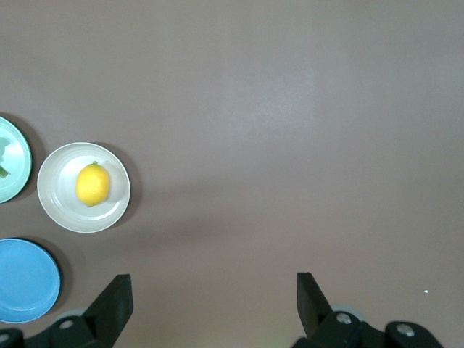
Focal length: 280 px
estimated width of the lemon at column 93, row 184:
7.3 centimeters
